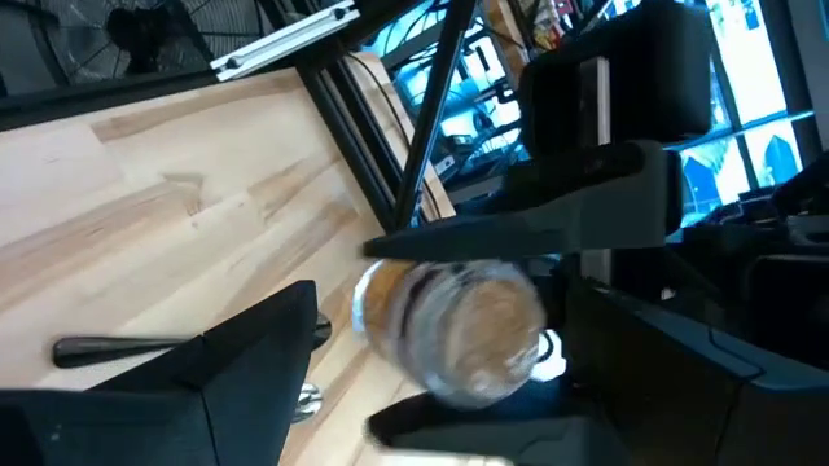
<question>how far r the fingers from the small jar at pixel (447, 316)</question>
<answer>~1.2 cm.</answer>
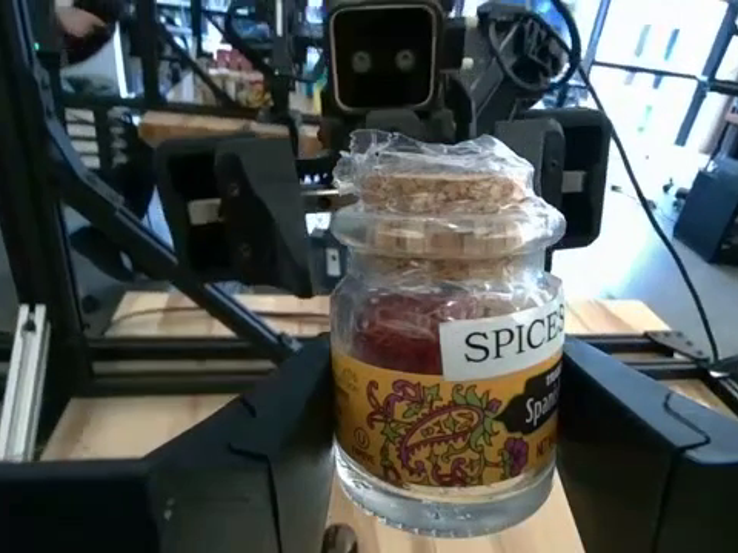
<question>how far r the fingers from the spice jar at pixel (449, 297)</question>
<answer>~3.8 cm.</answer>
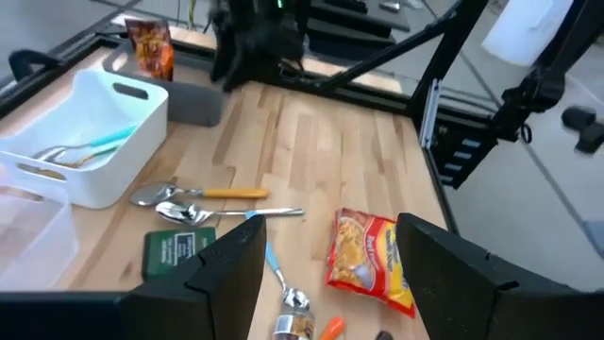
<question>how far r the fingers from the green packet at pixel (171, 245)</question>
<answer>~30.0 cm.</answer>
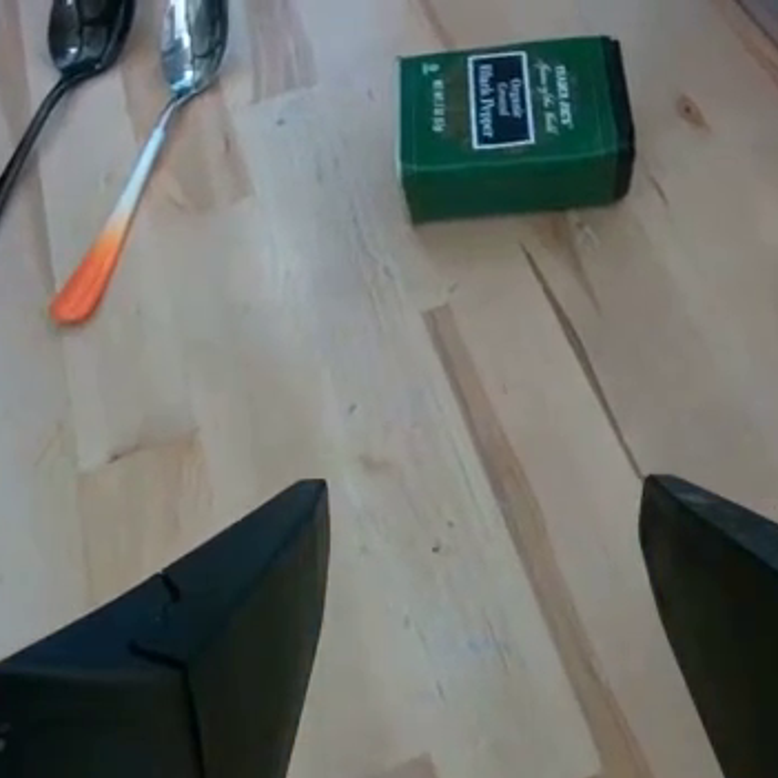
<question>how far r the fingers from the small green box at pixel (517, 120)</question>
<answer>~18.2 cm.</answer>
